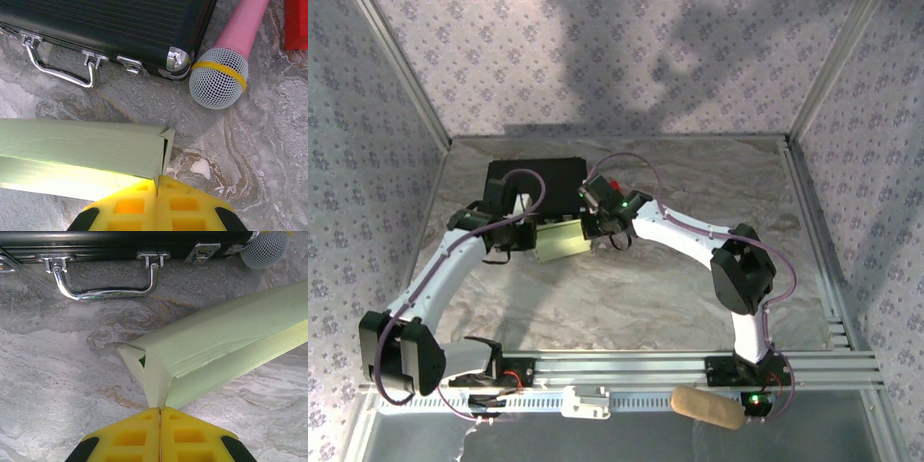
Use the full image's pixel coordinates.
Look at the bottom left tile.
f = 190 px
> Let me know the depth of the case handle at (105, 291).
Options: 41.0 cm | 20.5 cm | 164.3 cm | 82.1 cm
20.5 cm
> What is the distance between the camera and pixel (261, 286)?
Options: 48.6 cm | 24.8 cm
24.8 cm
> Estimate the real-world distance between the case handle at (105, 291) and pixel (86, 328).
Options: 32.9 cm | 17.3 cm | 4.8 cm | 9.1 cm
4.8 cm
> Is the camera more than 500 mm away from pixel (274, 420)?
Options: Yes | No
No
